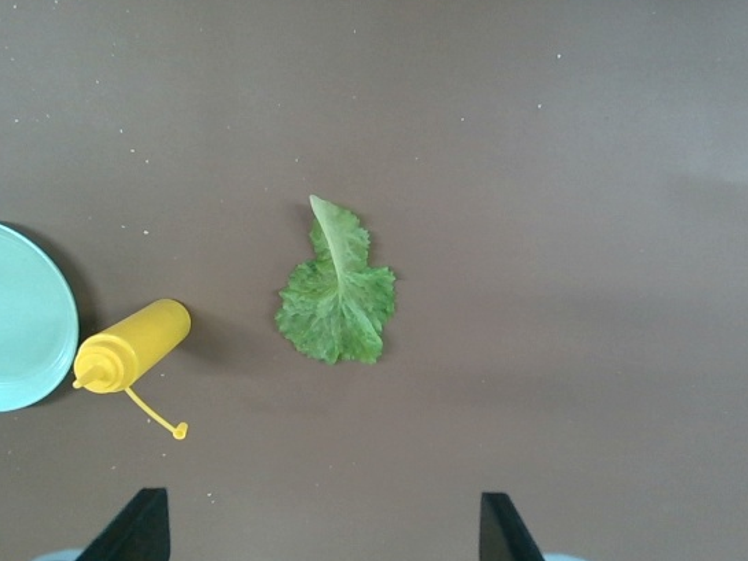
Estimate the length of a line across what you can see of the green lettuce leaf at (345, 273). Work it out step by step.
Real size ≈ 14.0 cm
Opposite edges: (319, 358), (361, 226)
Size in the image = sqrt((361 - 319)^2 + (358 - 226)^2) = 139 px
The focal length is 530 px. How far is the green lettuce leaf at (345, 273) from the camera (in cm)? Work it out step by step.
Depth = focal length * real size / size in the image = 530 * 14.0 / 139 = 53.4 cm
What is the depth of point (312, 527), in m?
0.605
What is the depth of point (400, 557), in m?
0.616
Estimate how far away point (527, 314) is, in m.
0.543
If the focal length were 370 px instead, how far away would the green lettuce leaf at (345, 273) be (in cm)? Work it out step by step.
Depth = focal length * real size / size in the image = 370 * 14.0 / 139 = 37.3 cm
